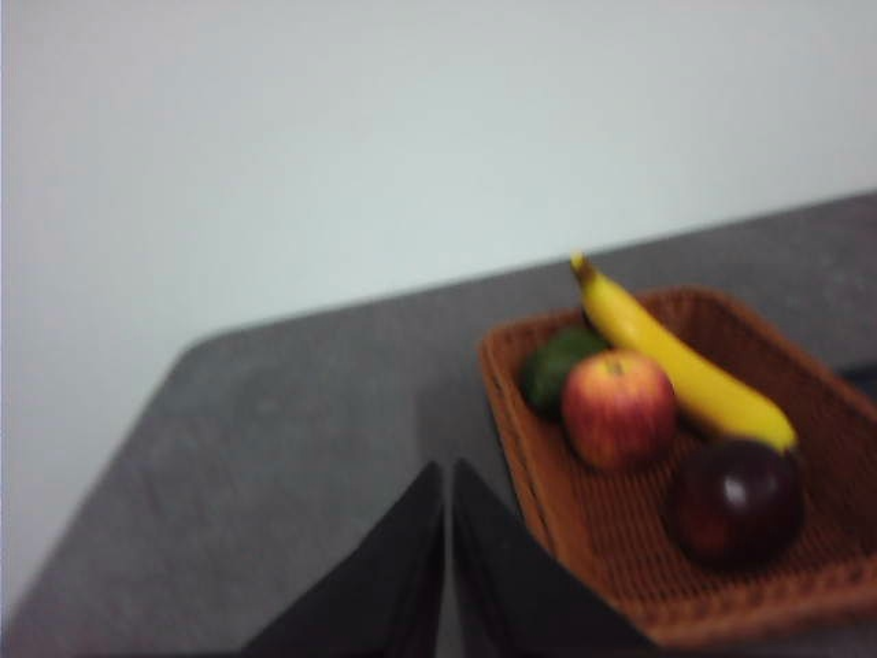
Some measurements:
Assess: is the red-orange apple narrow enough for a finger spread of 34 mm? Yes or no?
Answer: no
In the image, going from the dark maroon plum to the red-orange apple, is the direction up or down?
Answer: up
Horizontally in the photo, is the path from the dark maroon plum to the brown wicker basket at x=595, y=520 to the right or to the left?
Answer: left
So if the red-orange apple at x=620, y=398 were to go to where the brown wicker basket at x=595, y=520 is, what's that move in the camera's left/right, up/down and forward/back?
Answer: left: 14 mm / down: 71 mm / forward: 0 mm
